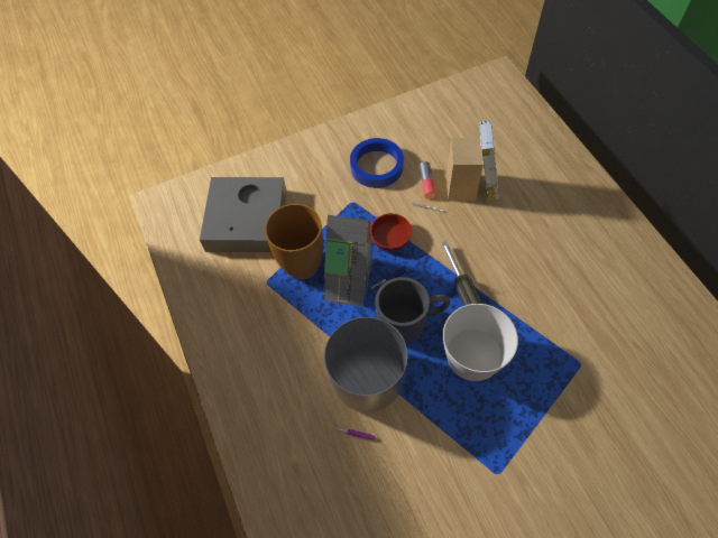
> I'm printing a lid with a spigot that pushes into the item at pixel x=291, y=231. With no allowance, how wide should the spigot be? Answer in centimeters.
8.3
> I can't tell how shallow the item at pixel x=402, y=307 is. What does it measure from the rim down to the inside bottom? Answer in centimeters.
7.6
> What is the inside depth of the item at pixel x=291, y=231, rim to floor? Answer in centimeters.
11.3
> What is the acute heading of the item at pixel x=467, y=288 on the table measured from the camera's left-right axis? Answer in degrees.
72
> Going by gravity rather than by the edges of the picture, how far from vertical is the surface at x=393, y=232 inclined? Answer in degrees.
90
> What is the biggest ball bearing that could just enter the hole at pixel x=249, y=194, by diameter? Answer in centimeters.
4.1
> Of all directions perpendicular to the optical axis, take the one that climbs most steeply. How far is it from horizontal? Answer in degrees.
29
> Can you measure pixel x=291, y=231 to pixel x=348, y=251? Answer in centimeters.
11.7
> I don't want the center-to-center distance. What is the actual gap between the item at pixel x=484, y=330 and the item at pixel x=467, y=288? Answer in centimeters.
1.1
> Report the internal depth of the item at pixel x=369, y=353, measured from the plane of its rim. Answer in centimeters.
8.9
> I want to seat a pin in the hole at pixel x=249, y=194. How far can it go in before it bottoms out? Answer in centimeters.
1.2
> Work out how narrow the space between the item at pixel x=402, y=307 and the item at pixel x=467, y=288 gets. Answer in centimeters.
3.4
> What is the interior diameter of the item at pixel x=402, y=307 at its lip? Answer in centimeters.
7.1
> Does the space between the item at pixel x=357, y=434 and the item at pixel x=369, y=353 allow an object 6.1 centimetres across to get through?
no
